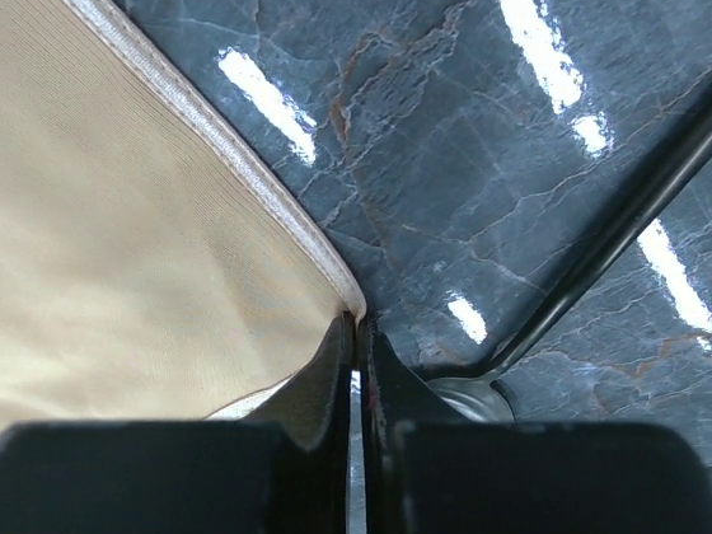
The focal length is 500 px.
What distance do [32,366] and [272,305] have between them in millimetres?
101

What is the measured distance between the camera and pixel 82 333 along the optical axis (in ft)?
0.54

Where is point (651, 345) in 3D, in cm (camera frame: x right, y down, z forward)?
(8.9, 2.3, 14.7)

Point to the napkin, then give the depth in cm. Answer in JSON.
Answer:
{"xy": [101, 244], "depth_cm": 14.0}

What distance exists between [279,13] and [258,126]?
0.03 metres

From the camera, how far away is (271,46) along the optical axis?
0.10m

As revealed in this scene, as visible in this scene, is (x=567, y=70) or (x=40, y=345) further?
(x=40, y=345)

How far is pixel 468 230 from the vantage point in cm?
12.7

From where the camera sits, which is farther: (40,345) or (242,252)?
(40,345)

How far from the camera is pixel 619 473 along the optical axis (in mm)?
32

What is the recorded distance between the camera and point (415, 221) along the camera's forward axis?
0.13 meters

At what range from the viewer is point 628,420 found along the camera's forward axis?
17.6 cm

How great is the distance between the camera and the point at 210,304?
0.15 metres

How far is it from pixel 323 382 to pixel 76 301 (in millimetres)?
103

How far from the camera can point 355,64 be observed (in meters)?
0.10

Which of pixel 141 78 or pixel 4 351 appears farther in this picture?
pixel 4 351

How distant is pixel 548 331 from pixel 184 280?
0.354ft

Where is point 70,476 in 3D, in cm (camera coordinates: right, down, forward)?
(-1.8, 1.3, 3.2)
